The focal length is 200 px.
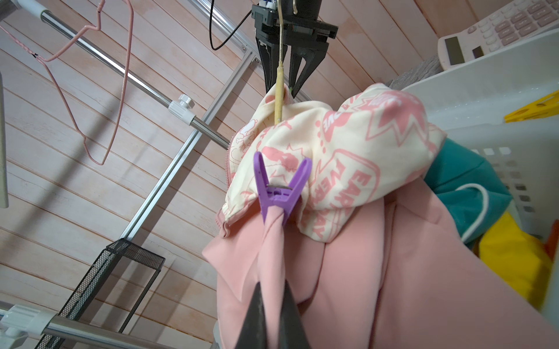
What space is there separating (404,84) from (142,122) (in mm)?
765

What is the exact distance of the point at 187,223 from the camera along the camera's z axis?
0.651m

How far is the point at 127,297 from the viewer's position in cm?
58.1

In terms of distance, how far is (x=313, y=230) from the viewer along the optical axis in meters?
0.132

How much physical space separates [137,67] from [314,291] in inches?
31.73

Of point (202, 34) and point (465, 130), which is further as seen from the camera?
point (202, 34)

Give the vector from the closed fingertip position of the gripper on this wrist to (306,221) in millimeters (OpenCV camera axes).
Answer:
(22, -23, 38)

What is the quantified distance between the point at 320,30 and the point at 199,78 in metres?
0.590

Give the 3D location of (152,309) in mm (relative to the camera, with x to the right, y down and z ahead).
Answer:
(-371, 373, 596)

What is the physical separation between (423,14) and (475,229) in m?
0.536

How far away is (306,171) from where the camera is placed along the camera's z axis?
103 mm

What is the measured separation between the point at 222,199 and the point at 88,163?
39.8cm

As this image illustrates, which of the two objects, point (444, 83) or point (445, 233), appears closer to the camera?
point (445, 233)

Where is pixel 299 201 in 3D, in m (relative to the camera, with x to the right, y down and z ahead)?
(0.016, 0.014, 0.127)

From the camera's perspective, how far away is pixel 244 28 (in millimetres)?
713

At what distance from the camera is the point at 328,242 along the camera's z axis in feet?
0.442

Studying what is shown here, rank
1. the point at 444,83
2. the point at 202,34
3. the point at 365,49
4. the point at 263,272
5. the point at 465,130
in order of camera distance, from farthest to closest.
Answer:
1. the point at 202,34
2. the point at 365,49
3. the point at 444,83
4. the point at 465,130
5. the point at 263,272

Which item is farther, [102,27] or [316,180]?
[102,27]

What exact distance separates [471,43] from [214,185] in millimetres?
704

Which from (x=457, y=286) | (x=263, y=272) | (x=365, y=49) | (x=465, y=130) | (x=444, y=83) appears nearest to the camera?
(x=263, y=272)

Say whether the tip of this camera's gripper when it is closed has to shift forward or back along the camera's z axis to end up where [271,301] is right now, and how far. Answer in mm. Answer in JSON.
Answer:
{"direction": "back", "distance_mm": 22}

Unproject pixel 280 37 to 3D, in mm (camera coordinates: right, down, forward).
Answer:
(7, -163, 240)

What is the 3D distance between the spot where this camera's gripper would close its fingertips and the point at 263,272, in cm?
2.0

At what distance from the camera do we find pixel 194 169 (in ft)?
2.212

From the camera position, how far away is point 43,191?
532 mm

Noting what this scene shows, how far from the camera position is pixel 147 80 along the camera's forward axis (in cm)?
64.5

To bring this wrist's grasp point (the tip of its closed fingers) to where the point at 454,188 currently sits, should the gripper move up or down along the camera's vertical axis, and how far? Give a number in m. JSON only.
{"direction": "up", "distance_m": 0.042}
